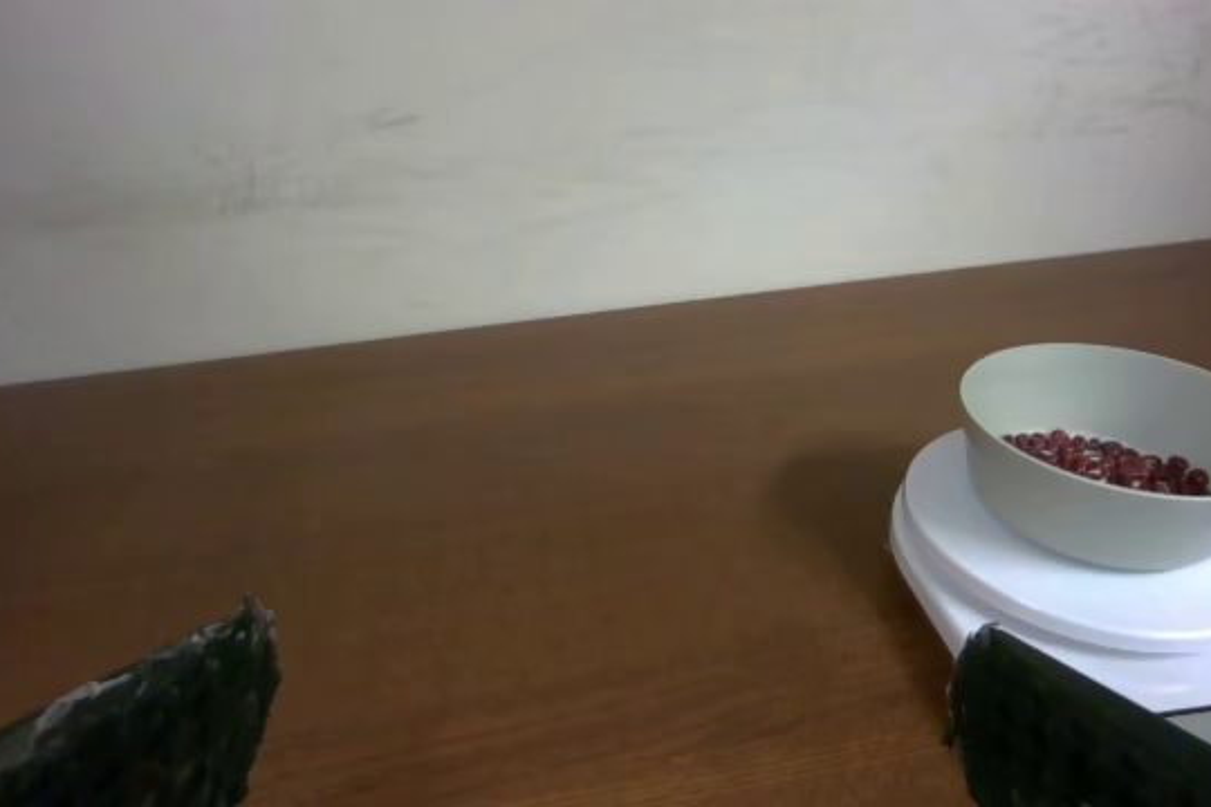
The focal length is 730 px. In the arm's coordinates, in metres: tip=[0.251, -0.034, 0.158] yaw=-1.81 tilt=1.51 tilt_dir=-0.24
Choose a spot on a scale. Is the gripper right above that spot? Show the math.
Scale: at (1205, 637)
Where the gripper would land: below the image
Gap right in the image: about 0.199 m
Gap up in the image: about 0.117 m
Image right, in the arm's axes = (cos(yaw), sin(yaw)) = (cos(-1.81), sin(-1.81)) = (-0.237, -0.972)
Image up, in the arm's axes = (-sin(yaw), cos(yaw)) = (0.972, -0.237)
Move = gap right * image right + gap up * image up = 0.199 * (-0.237, -0.972) + 0.117 * (0.972, -0.237) = (0.067, -0.221) m
New position = tip + move = (0.251, -0.034) + (0.067, -0.221) = (0.318, -0.255) m
Distance to move = sqrt(0.067^2 + (-0.221)^2) = 0.231 m
Lined up (within 0.02 m)? 0.231 >= 0.02, so no
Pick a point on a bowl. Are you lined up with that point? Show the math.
Bowl: at (1097, 391)
Where the gripper would land: below the image
Gap right in the image: about 0.219 m
Gap up in the image: about 0.238 m
Image right, in the arm's axes = (cos(yaw), sin(yaw)) = (cos(-1.81), sin(-1.81)) = (-0.237, -0.972)
Image up, in the arm's axes = (-sin(yaw), cos(yaw)) = (0.972, -0.237)
Move = gap right * image right + gap up * image up = 0.219 * (-0.237, -0.972) + 0.238 * (0.972, -0.237) = (0.179, -0.269) m
New position = tip + move = (0.251, -0.034) + (0.179, -0.269) = (0.430, -0.303) m
Distance to move = sqrt(0.179^2 + (-0.269)^2) = 0.323 m
Lined up (within 0.02 m)? 0.323 >= 0.02, so no
